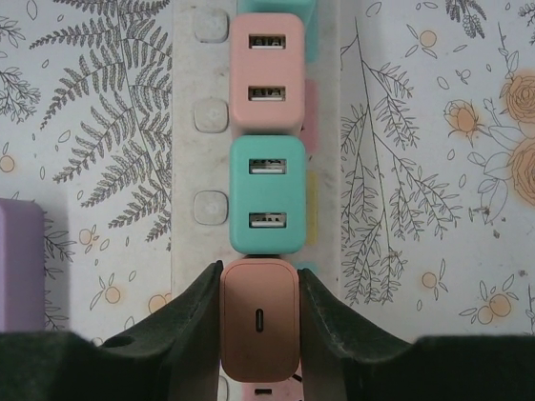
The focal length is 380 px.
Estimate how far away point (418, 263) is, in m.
0.20
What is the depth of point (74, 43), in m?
0.20
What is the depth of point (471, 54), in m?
0.20
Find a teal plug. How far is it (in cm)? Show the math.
Location: (267, 210)
Edges: (267, 135), (267, 253)
Size in pixels = 253 - 135 = 118 px
True size ≈ 3.9 cm
Depth = focal length · true size / size in pixels = 380 · 3.9 / 118 = 12.6 cm
